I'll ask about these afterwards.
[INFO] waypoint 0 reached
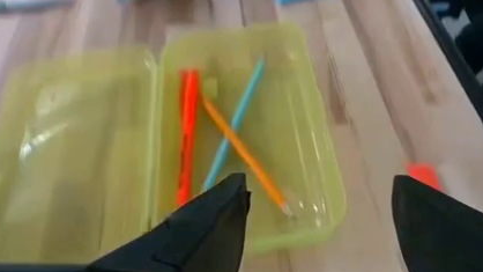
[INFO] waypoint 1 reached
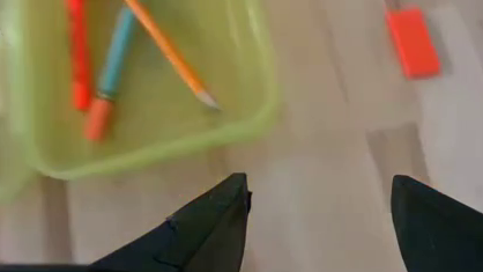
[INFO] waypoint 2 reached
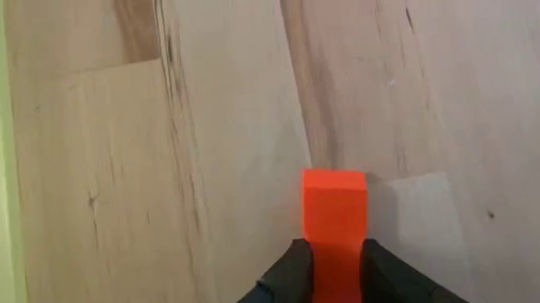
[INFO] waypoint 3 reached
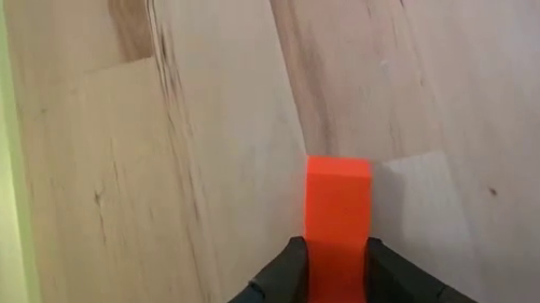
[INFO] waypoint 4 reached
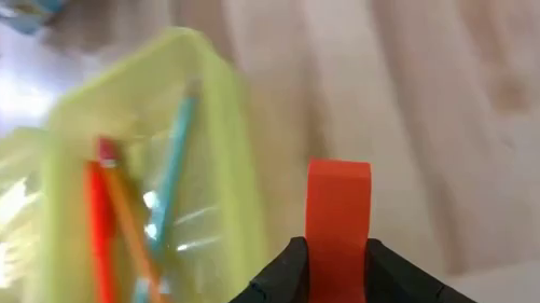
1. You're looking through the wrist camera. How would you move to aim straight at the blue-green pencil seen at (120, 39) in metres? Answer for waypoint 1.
0.120 m to the left and 0.027 m up
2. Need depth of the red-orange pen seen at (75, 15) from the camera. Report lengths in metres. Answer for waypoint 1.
Around 0.241 m
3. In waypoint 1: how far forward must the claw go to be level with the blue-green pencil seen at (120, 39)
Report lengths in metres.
Around 0.145 m
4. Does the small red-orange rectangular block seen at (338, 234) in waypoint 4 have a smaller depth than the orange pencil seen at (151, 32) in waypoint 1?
Yes
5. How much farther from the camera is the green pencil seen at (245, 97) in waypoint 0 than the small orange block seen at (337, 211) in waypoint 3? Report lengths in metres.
0.266 m
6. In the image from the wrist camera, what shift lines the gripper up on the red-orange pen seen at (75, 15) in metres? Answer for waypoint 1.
0.152 m to the left and 0.042 m up
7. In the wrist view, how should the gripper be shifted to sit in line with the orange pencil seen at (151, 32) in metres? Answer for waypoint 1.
0.098 m to the left and 0.032 m up
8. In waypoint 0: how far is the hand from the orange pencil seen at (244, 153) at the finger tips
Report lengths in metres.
Around 0.224 m
